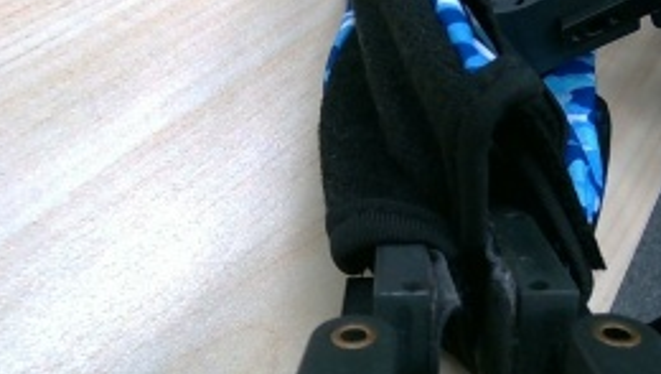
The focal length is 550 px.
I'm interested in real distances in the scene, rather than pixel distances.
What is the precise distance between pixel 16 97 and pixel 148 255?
0.146 ft

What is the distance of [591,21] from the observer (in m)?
0.136

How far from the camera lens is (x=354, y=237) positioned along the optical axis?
3.59 inches

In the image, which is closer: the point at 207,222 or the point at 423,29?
the point at 423,29

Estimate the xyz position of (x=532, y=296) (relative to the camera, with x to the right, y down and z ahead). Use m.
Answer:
(0.026, 0.014, 0.067)

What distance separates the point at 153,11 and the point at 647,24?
0.182 m

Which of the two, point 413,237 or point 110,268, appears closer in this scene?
point 413,237

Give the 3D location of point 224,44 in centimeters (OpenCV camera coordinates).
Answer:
(-2.6, -3.6, 14.7)

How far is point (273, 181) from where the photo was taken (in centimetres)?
13.1

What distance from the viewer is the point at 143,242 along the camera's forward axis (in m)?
0.116

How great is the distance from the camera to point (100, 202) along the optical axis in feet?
0.388

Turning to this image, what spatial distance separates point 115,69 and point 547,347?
0.112 metres

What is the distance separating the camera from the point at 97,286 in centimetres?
11.0

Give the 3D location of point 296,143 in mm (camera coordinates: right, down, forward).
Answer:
(-8, -10, 137)

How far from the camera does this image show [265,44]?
0.151 meters

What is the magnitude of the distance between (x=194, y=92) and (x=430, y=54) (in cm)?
6.4

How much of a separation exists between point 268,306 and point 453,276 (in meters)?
0.045

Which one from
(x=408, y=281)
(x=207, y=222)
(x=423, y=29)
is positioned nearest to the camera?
(x=408, y=281)

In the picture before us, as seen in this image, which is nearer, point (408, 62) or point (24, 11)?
point (408, 62)

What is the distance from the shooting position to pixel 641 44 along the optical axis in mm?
200

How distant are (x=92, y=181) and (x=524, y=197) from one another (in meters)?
0.086

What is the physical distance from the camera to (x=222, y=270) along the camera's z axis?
117 mm

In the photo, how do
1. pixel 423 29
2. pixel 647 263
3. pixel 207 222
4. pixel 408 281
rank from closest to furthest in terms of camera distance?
pixel 408 281, pixel 423 29, pixel 207 222, pixel 647 263
